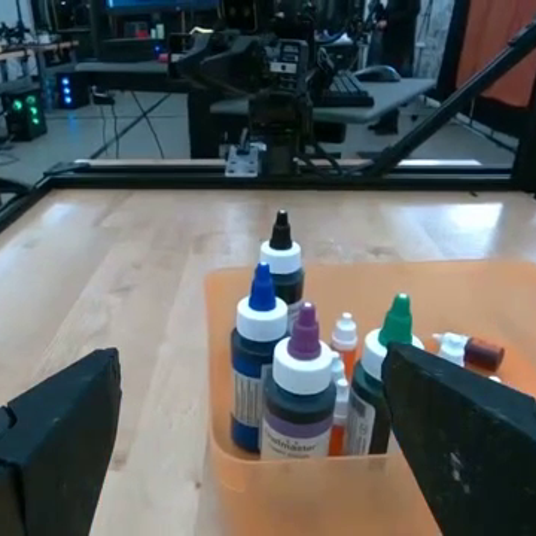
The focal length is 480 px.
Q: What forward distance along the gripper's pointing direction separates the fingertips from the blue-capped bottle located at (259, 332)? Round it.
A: About 13 centimeters
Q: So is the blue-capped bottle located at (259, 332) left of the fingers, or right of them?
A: Right
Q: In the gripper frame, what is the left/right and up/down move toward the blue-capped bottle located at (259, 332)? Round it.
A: Right by 2 centimeters / down by 6 centimeters
